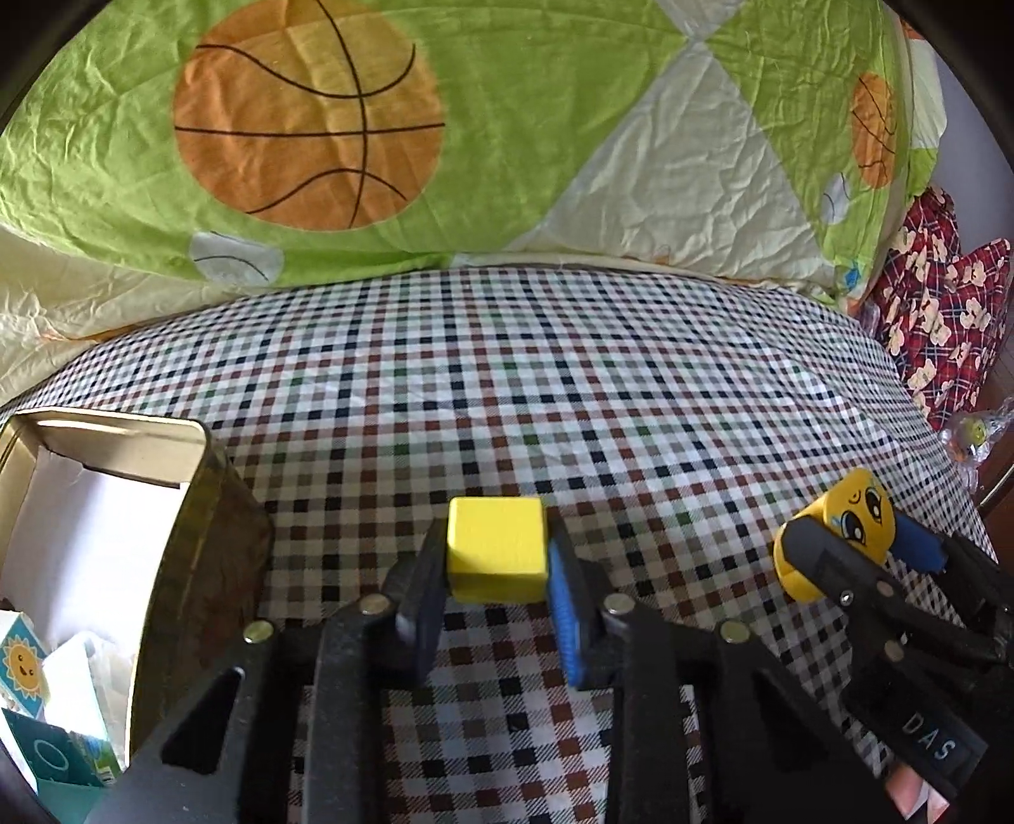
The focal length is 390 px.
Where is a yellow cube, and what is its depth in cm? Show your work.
Location: (498, 561)
Edge pixels: (448, 550), (546, 550)
Span in pixels = 546 − 448 = 98 px
Real span ≈ 2.7 cm
Depth = focal length × real span / span in pixels = 390 × 2.7 / 98 = 10.7 cm
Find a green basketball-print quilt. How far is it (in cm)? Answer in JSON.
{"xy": [244, 144], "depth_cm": 12.9}
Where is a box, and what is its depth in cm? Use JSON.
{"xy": [191, 602], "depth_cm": 7.1}
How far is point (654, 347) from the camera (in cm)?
21.8
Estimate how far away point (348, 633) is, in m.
0.065
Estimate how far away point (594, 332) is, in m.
0.221
